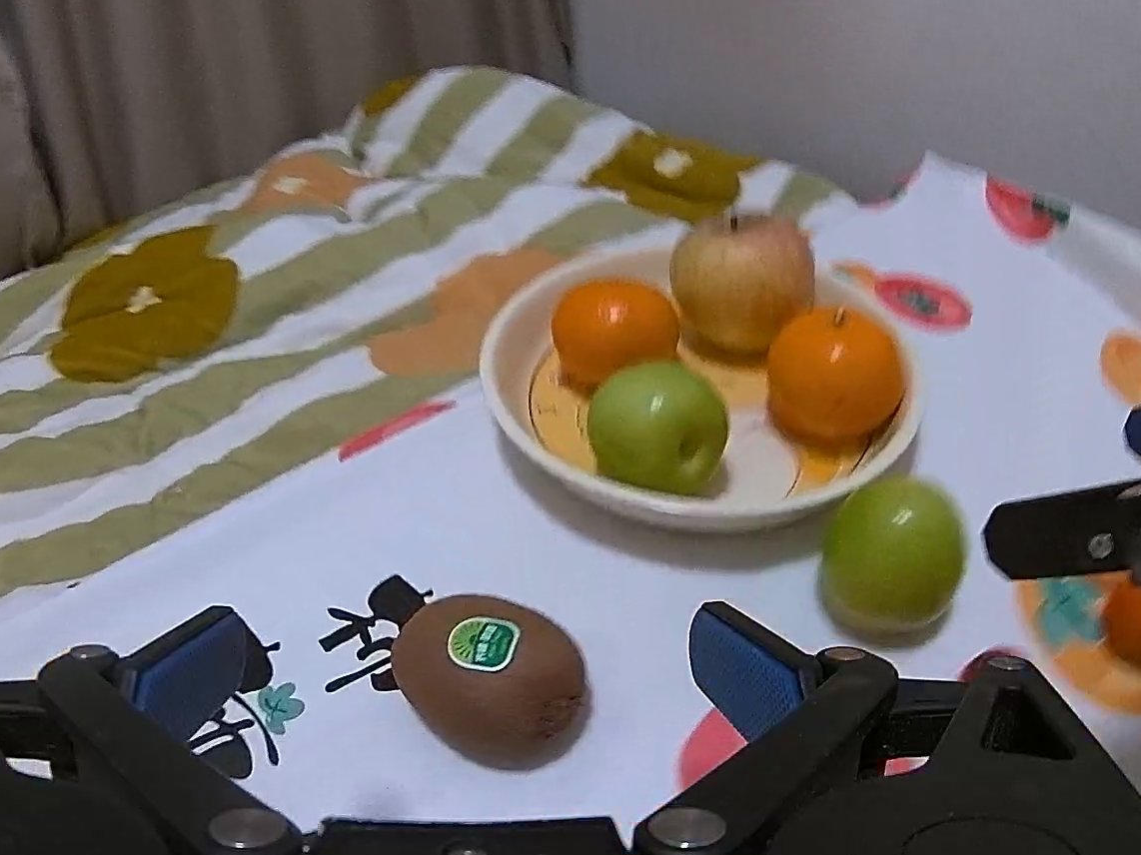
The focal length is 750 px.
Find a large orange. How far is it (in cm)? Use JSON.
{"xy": [607, 326], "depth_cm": 32.1}
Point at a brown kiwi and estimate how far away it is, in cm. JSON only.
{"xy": [491, 673], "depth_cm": 21.0}
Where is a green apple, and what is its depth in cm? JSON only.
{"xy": [657, 425], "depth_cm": 26.2}
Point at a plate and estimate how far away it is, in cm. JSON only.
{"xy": [763, 465], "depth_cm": 29.5}
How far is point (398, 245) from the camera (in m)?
0.822
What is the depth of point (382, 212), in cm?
90.6
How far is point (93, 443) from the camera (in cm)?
69.0
